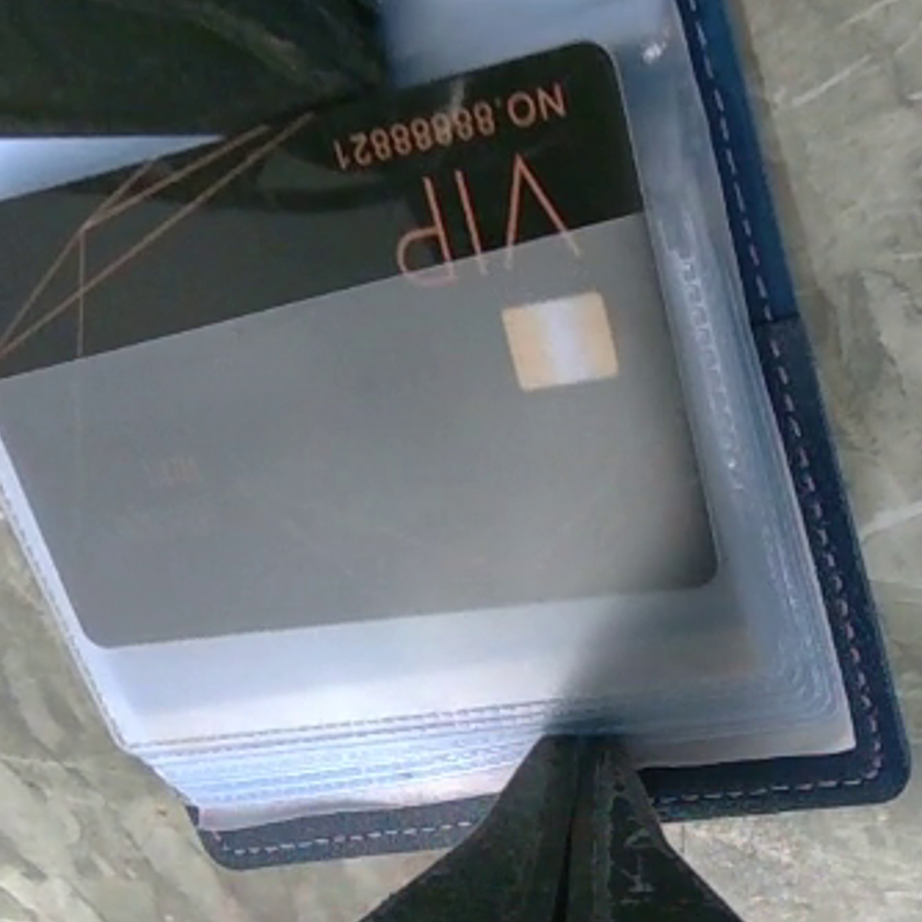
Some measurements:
Would you mind estimating how wide the black card is?
(A) 2.5 centimetres (B) 5.4 centimetres (C) 24.4 centimetres (D) 11.4 centimetres
Answer:
B
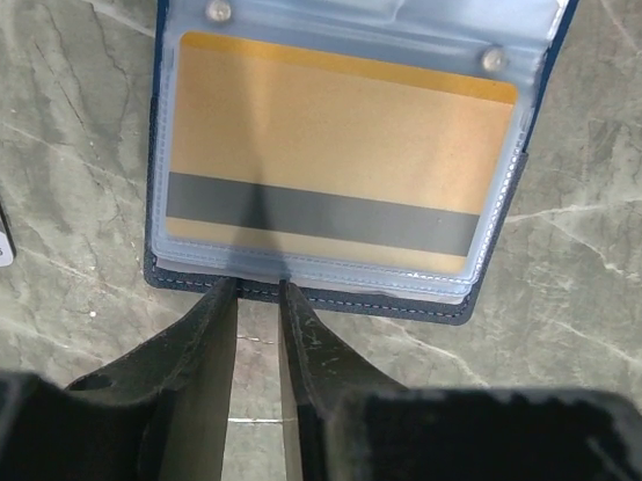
Would you mind estimating how wide the tucked gold card at pixel x=335, y=151 is?
(A) 5.3 centimetres (B) 2.6 centimetres
Answer:
A
